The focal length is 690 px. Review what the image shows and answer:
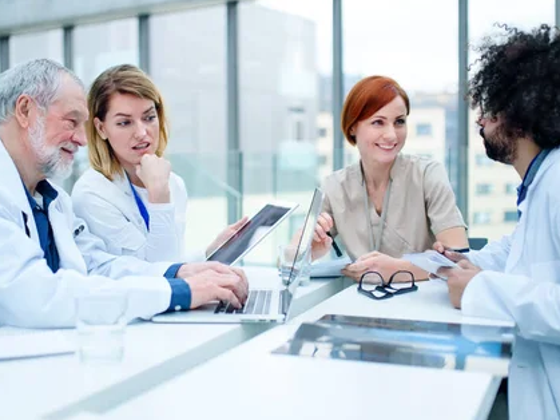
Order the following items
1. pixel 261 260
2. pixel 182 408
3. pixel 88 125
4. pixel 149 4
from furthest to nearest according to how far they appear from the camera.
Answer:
pixel 149 4, pixel 261 260, pixel 88 125, pixel 182 408

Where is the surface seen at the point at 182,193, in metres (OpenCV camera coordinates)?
(-0.40, -0.07, 2.82)

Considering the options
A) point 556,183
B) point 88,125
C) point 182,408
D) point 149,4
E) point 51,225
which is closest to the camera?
point 182,408

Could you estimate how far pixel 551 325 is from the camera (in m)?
1.52

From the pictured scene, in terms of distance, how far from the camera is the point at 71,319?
1575mm

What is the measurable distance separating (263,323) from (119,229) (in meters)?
0.85

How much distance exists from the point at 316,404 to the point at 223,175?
5019 mm

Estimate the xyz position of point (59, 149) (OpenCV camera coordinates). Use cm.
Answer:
(-63, -17, 192)

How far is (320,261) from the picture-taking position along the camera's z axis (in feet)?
7.98

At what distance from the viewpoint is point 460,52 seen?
584 centimetres

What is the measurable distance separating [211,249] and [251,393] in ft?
4.81

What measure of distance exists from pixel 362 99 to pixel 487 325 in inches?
53.3

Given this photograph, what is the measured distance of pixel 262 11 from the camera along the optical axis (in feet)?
21.8

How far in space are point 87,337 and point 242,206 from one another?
15.6 feet

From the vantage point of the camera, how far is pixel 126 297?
141 centimetres

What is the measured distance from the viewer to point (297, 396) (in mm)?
1144

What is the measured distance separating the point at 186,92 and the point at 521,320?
19.2ft

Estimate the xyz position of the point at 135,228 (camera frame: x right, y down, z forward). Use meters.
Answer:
(-0.51, 0.06, 2.41)

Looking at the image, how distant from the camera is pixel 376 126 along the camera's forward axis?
277 cm

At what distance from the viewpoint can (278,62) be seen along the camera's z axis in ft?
21.5

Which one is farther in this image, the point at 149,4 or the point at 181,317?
the point at 149,4

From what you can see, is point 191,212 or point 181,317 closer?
point 181,317

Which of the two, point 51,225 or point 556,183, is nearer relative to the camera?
point 556,183
